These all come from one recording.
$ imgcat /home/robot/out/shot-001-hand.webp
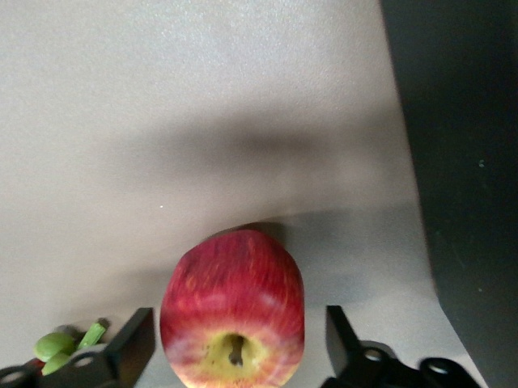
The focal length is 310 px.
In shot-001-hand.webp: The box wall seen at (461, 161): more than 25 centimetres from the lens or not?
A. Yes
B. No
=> B. No
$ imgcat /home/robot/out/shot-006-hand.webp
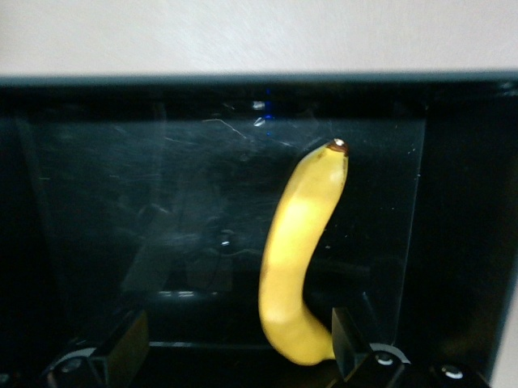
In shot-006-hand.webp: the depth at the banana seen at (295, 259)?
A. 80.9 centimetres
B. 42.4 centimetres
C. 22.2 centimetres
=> C. 22.2 centimetres
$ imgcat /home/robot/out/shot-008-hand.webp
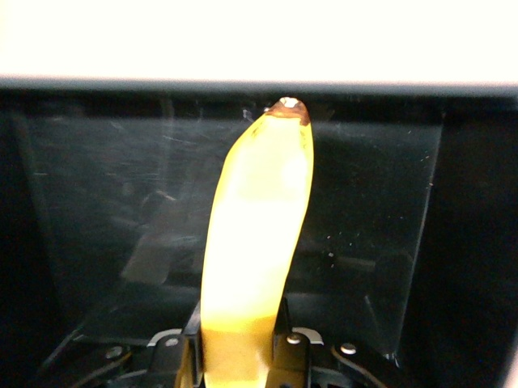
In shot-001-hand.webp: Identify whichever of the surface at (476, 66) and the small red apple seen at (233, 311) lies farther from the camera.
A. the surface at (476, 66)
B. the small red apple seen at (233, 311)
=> B. the small red apple seen at (233, 311)
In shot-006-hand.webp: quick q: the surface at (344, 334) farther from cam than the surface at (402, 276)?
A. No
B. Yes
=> A. No
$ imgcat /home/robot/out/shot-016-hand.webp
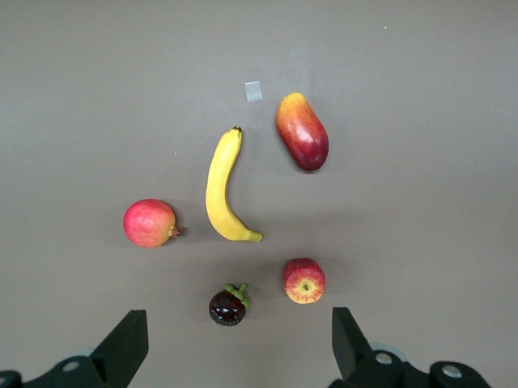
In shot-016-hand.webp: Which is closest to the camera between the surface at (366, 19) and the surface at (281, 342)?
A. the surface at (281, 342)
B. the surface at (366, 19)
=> B. the surface at (366, 19)
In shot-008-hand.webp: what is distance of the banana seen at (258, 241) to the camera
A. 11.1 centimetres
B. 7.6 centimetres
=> A. 11.1 centimetres
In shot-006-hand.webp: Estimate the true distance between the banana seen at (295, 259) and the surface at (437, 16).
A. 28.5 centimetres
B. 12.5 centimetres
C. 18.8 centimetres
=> C. 18.8 centimetres
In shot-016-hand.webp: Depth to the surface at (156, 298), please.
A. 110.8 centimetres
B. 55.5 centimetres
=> B. 55.5 centimetres
